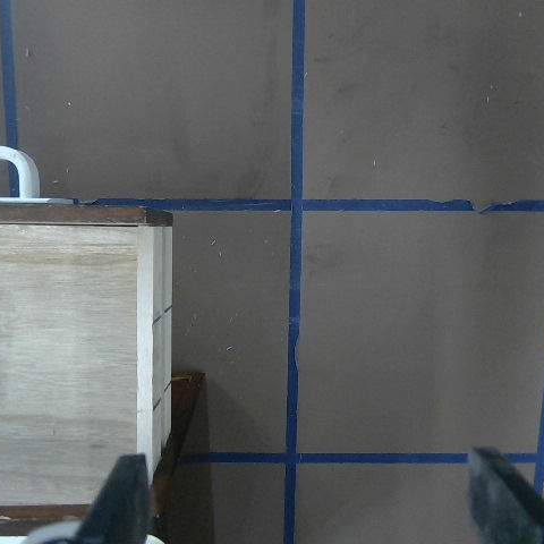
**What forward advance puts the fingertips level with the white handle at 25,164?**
Measured along the approach axis, the fingertips are short of the white handle at 25,164 by 6.1 inches.

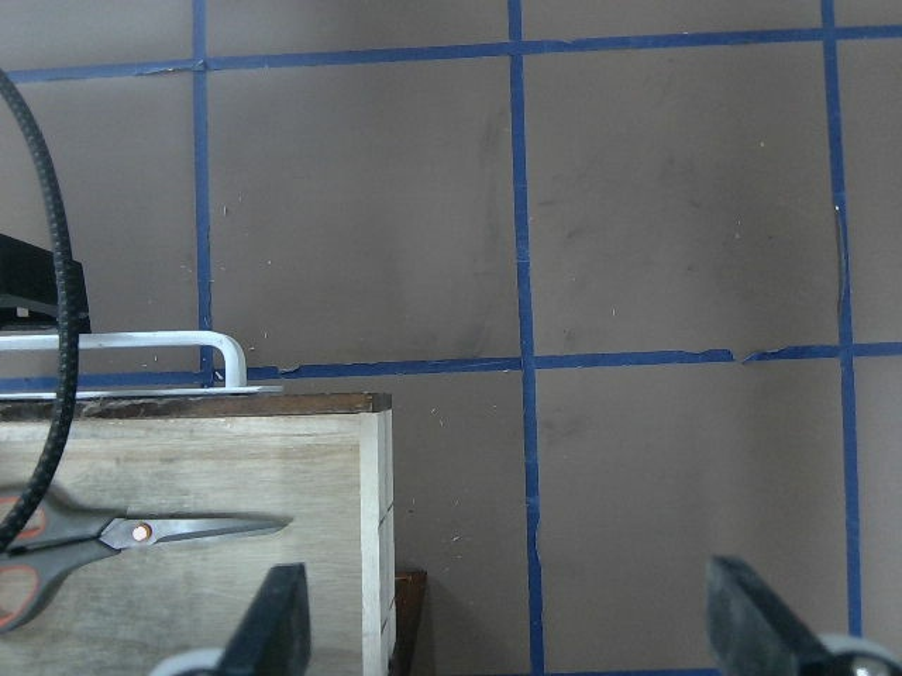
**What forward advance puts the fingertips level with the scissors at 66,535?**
Measured along the approach axis, the fingertips are short of the scissors at 66,535 by 7.7 inches.

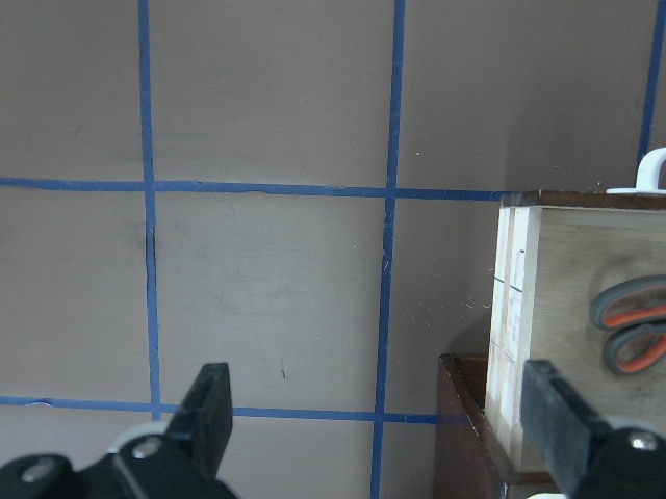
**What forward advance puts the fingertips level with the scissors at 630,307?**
Measured along the approach axis, the fingertips are short of the scissors at 630,307 by 8.2 inches.

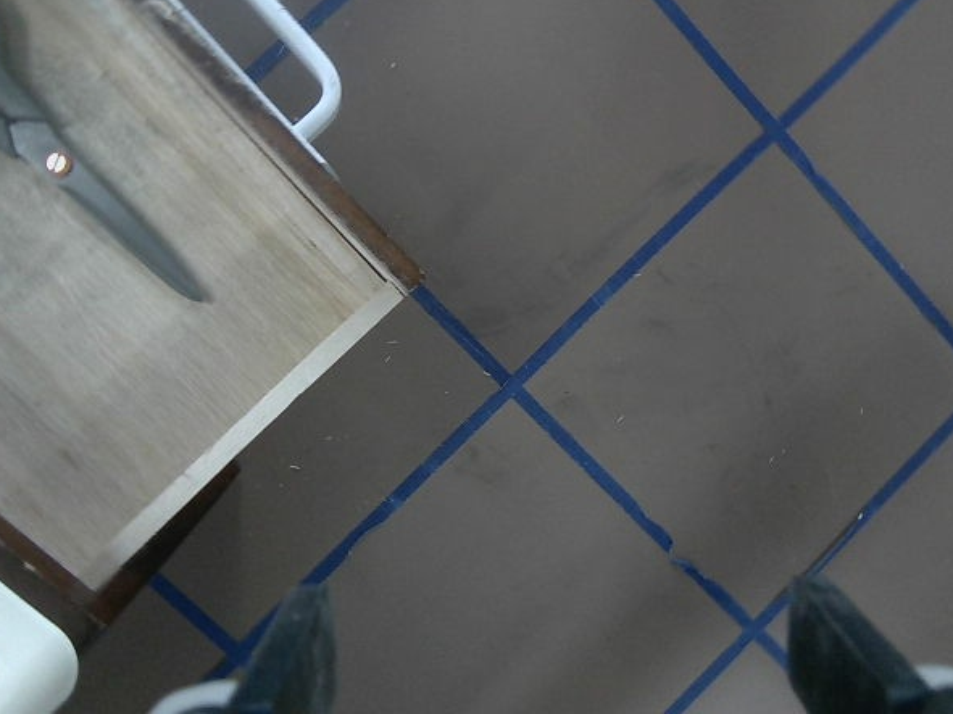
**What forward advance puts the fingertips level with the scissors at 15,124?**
Measured along the approach axis, the fingertips are short of the scissors at 15,124 by 6.5 inches.

